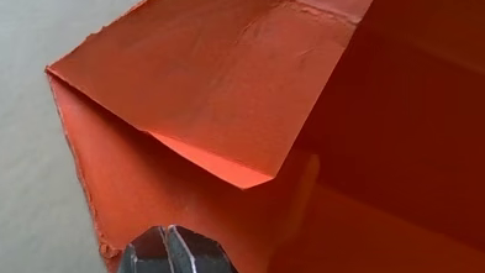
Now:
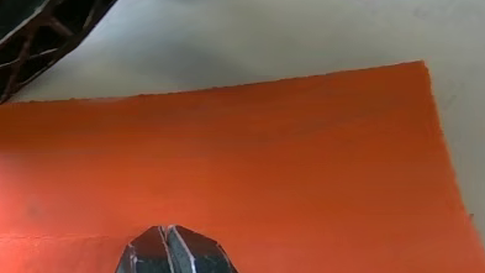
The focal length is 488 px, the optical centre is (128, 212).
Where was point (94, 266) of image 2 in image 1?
out of view
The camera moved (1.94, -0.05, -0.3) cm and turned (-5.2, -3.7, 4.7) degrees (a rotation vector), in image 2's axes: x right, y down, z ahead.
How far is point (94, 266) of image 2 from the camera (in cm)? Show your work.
Match in image 1: out of view, so can't triangulate
Estimated depth ≈ 9.6 cm
